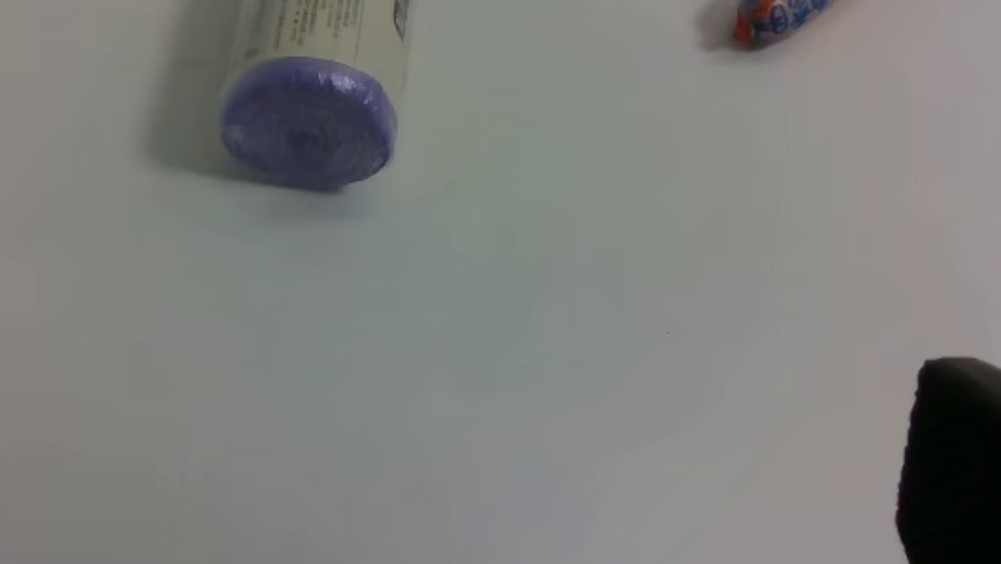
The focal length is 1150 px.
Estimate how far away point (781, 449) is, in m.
0.385
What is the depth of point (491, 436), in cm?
37.7
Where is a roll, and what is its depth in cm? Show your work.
Location: (315, 80)
Edge pixels: (242, 9), (409, 36)
Size in pixels = sqrt((409 - 242)**2 + (36 - 9)**2) = 169 px
Physical size ~ 5.9 cm
Distance = focal length * physical size / size in pixels = 1150 * 5.9 / 169 = 40.1 cm
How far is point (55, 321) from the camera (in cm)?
38.4
